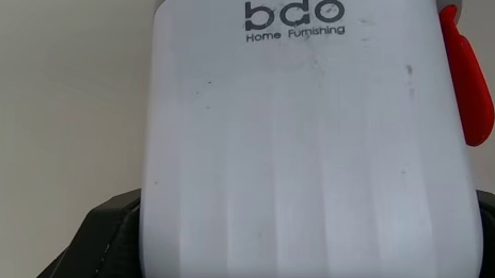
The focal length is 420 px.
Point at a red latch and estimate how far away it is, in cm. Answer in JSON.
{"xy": [476, 104], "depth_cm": 9.0}
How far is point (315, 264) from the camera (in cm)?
6.4
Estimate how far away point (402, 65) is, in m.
0.076
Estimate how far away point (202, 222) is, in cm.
6.8
